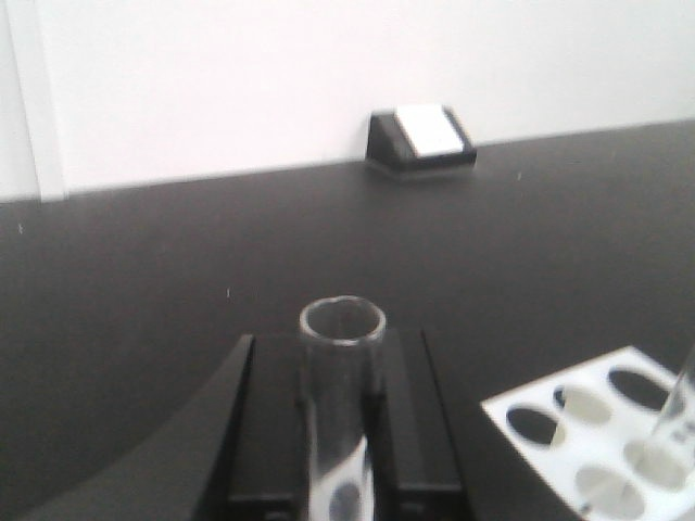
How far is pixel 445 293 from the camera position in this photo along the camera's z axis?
0.483m

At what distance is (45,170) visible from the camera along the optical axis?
0.595 metres

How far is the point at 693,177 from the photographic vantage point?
0.836 m

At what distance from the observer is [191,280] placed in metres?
0.472

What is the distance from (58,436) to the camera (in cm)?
31.3

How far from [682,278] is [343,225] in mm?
347

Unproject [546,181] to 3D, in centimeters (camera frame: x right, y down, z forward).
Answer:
(30.5, -8.2, 77.5)

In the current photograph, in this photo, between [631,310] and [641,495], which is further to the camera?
[631,310]

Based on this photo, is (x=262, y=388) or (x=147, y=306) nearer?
(x=262, y=388)

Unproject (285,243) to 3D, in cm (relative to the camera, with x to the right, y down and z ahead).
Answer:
(-5.1, 0.5, 54.7)

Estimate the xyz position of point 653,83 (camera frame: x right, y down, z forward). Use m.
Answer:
(0.655, -0.321, 1.112)

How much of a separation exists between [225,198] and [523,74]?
1.895ft

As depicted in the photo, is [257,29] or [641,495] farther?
[257,29]

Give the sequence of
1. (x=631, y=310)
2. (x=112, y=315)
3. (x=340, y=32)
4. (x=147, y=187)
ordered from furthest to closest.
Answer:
(x=340, y=32) → (x=147, y=187) → (x=631, y=310) → (x=112, y=315)

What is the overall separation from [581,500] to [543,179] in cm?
65.4

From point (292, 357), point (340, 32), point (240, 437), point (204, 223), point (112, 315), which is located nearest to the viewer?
point (240, 437)

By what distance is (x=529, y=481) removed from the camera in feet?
0.236

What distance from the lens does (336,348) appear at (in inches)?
3.76

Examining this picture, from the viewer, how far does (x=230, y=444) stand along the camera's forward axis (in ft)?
0.264

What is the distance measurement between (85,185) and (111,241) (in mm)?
142

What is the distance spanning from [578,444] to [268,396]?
0.558 feet

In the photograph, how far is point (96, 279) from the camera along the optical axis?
1.518 feet

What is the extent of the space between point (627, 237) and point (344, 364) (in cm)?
62.5
